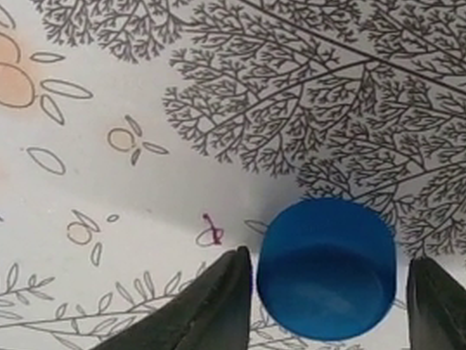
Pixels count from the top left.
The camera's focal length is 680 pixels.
[request] Confirm or deny: the blue cap is wider than 70 mm. Answer yes or no.
[reply] no
[request] Need depth of the blue cap from the camera. Use mm. Digits only.
[reply] 135
